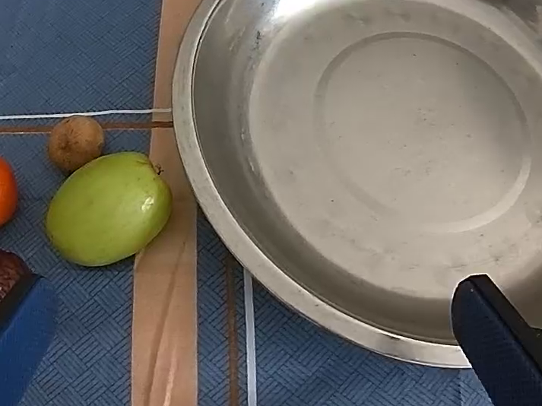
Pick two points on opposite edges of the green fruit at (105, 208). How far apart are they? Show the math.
True size ≈ 3.9 cm
Edges: (77, 169), (136, 252)
Size in pixels = √((136 − 77)² + (252 − 169)²) = 102 px
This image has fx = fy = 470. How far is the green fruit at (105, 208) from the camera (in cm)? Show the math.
Depth = focal length × true size ÷ size in pixels = 470 × 3.9 ÷ 102 = 18.0 cm
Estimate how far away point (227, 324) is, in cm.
16.8
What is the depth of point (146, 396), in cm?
15.3
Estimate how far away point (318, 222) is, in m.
0.189
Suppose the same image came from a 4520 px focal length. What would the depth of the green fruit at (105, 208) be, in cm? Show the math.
Depth = focal length × true size ÷ size in pixels = 4520 × 3.9 ÷ 102 = 172.8 cm
